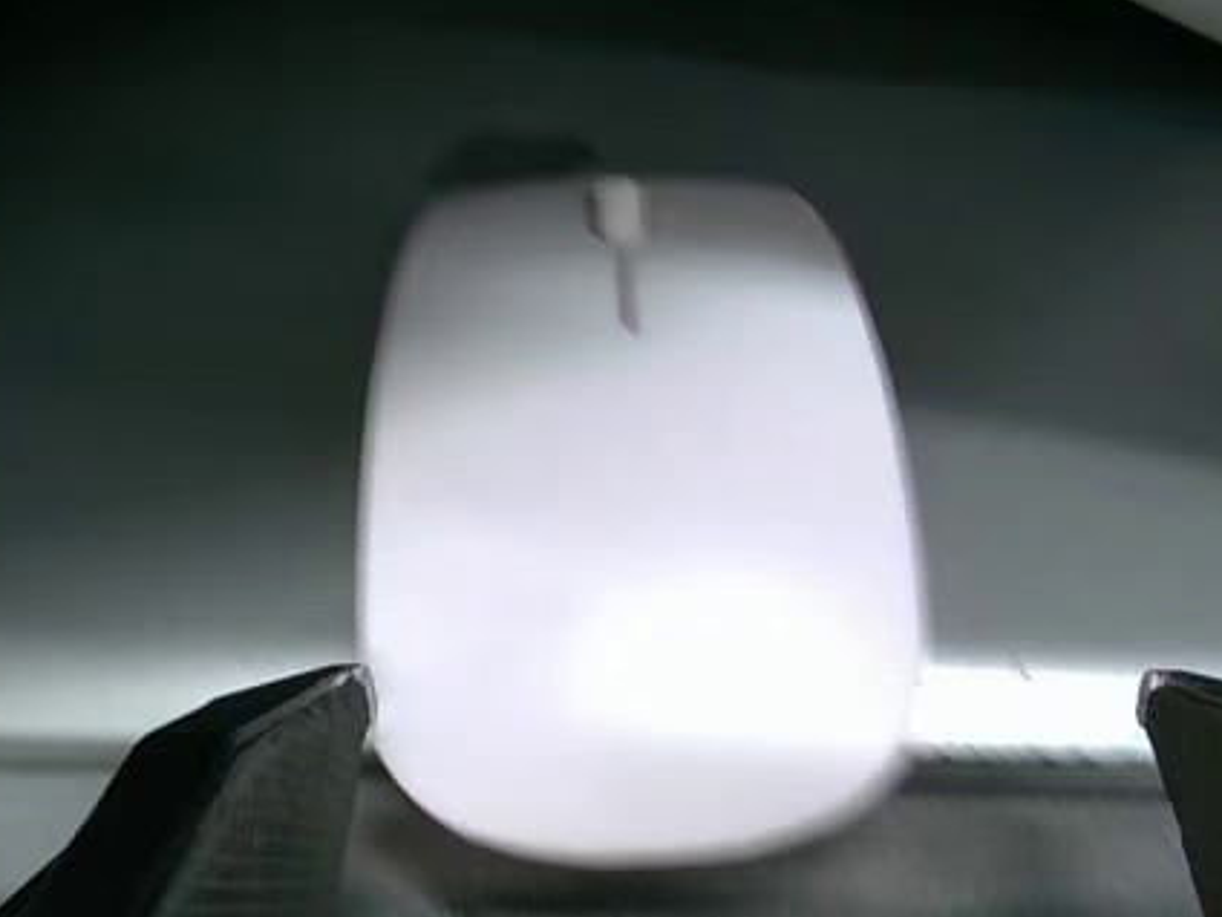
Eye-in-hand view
Operator: Would you mind estimating how wide the mouse is? Report lengths in mm. Answer in JSON.
Robot: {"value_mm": 54}
Operator: Report the depth value at the mouse. Report lengths in mm. Answer in JSON.
Robot: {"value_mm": 108}
